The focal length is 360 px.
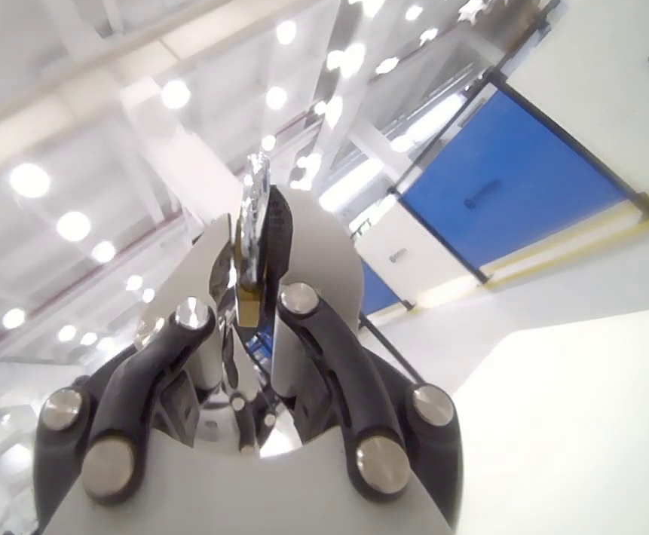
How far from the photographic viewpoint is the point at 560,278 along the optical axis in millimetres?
2516

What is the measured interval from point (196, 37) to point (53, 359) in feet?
17.614

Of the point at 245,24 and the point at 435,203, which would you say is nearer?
the point at 245,24

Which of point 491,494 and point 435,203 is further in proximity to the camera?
point 435,203

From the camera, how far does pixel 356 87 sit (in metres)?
4.531

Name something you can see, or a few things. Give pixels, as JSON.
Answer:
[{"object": "padlock", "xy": [246, 301]}]

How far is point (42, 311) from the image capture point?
4.219 metres

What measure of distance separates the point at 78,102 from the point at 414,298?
12.038ft

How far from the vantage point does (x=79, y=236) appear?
3.697 metres

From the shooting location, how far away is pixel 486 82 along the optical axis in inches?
88.87

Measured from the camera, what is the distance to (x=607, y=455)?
365 millimetres

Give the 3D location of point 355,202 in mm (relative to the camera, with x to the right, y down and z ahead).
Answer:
(490, -1022, 5792)

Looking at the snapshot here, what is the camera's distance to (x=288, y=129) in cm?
483.0

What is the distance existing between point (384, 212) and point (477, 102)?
4.732ft

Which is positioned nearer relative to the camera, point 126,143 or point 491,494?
point 491,494

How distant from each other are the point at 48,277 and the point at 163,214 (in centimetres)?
157.2

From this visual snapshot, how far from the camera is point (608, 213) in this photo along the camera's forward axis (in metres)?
2.348

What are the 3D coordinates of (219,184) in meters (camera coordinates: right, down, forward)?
(-0.836, -0.660, 2.809)
